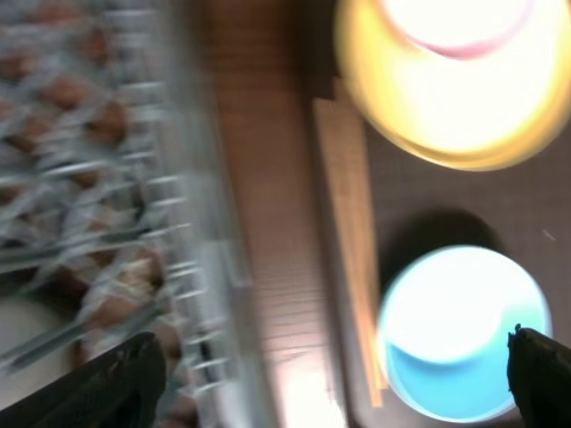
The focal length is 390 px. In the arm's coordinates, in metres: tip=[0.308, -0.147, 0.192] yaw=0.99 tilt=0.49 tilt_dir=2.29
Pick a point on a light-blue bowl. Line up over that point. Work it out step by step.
Light-blue bowl: at (444, 369)
Going straight down, the gripper lands at: (294, 263)
Offset right in the image: about 0.118 m
Offset up in the image: about -0.083 m
Image right, in the arm's axes = (cos(yaw), sin(yaw)) = (cos(0.99), sin(0.99)) = (0.549, 0.836)
Image up, in the arm's axes = (-sin(yaw), cos(yaw)) = (-0.836, 0.549)
Move = offset right * image right + offset up * image up = 0.118 * (0.549, 0.836) + (-0.083) * (-0.836, 0.549) = (0.134, 0.053) m
New position = tip + move = (0.308, -0.147) + (0.134, 0.053) = (0.442, -0.094) m
Length of the move = sqrt(0.134^2 + 0.053^2) = 0.144 m
Lined up before the move (within 0.02 m)? 0.144 >= 0.02, so no
